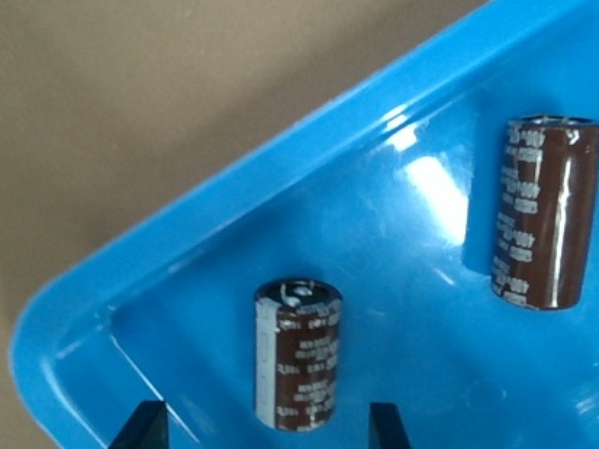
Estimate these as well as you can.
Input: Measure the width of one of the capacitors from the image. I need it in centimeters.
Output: about 2.8cm
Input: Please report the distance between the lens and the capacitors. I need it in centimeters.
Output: about 18.4cm
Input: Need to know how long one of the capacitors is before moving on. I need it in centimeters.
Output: about 5.3cm
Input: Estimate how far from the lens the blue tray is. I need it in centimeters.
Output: about 16.4cm
